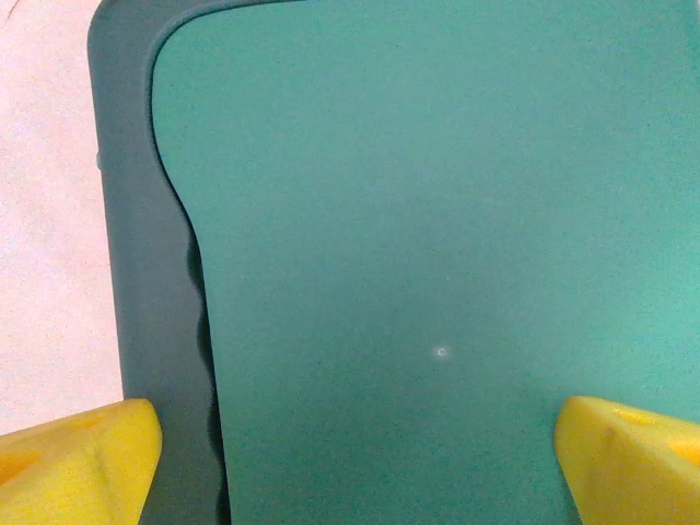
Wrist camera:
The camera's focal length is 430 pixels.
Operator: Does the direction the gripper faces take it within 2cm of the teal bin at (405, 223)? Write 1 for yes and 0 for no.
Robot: 0
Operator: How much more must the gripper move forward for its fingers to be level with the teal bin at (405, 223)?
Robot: 21mm from the fingertips.
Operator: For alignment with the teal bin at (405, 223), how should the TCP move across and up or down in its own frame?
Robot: Move 10mm right and 38mm up.
